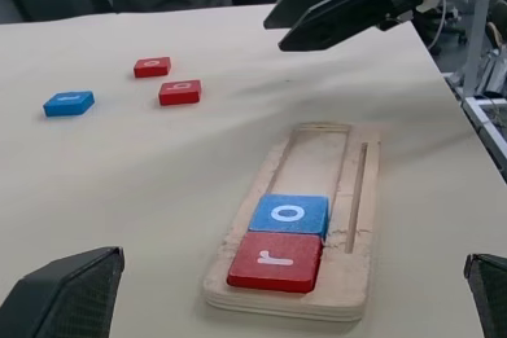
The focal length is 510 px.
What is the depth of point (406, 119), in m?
0.320
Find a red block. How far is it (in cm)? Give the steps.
Location: (276, 262)
Edges: (235, 257), (318, 265)
Apparent size = √((318 - 235)² + (265 - 257)²) = 83 px
Physical size ≈ 3.1 cm
Distance from the camera = focal length · physical size / apparent size = 510 · 3.1 / 83 = 19.0 cm
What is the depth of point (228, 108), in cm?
36.6
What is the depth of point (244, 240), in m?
0.202
